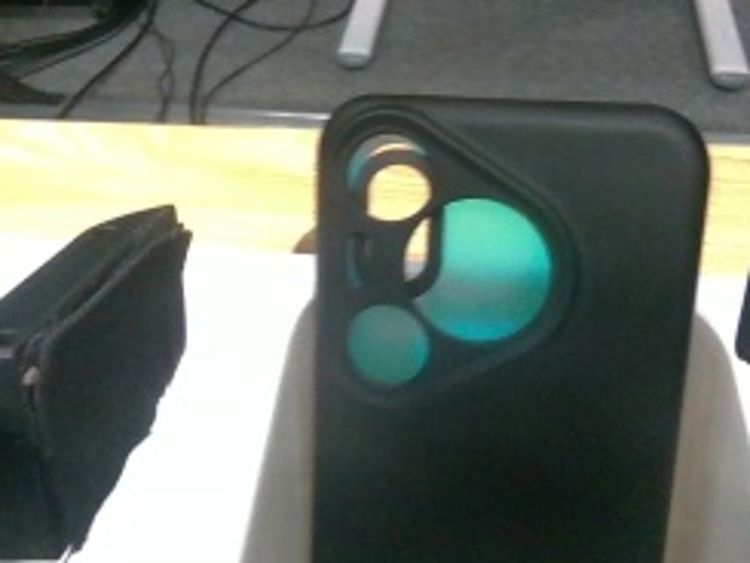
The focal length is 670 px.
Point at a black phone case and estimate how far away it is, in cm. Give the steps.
Location: (500, 353)
Edge pixels: (319, 335), (686, 341)
Size in pixels = sqrt((686 - 319)**2 + (341 - 335)**2) = 367 px
Real size ~ 7.4 cm
Depth = focal length * real size / size in pixels = 670 * 7.4 / 367 = 13.5 cm
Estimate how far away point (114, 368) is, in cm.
7.5
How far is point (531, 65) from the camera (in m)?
1.375
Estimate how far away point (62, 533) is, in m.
0.068
